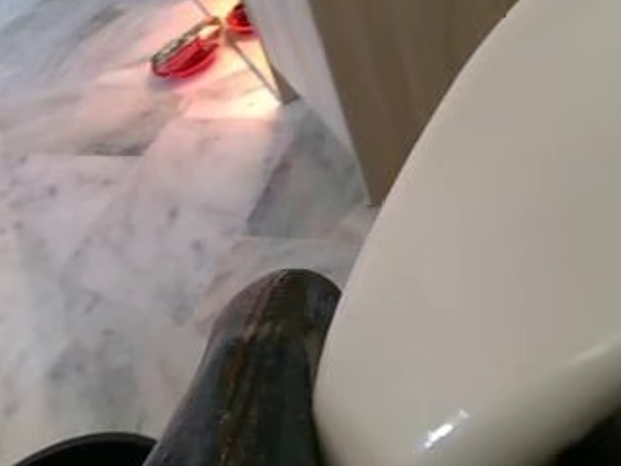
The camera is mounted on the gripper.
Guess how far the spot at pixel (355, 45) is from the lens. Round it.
103 cm.
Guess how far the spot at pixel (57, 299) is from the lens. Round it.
125 cm.
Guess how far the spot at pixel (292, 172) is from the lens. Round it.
130 cm.
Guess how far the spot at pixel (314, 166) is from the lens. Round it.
129 cm.
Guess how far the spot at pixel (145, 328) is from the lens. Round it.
114 cm.
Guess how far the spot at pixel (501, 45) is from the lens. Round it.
7 cm.
